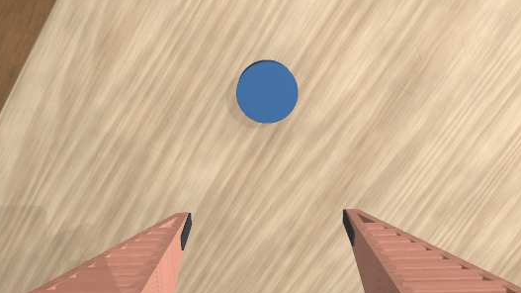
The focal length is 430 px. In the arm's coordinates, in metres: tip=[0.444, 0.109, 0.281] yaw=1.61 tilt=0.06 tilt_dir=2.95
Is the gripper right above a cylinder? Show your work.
Cylinder: at (267, 91)
Spot straight below the gripper: (260, 97)
Gap right in the picture ≈ 0.005 m
Gap up in the picture ≈ 0.005 m
Picture right, in the arm's axes = (cos(yaw), sin(yaw)) = (cos(1.61), sin(1.61)) = (-0.039, 0.999)
Picture up, in the arm's axes = (-sin(yaw), cos(yaw)) = (-0.999, -0.039)
Move = gap right · picture right + gap up · picture up = 0.005 · (-0.039, 0.999) + 0.005 · (-0.999, -0.039) = (-0.005, 0.005) m
Target = tip + move = (0.444, 0.109) + (-0.005, 0.005) = (0.439, 0.114) m
Length of the move = √((-0.005)² + 0.005²) = 0.007 m
Lined up (within 0.02 m)? 0.007 < 0.02, so yes
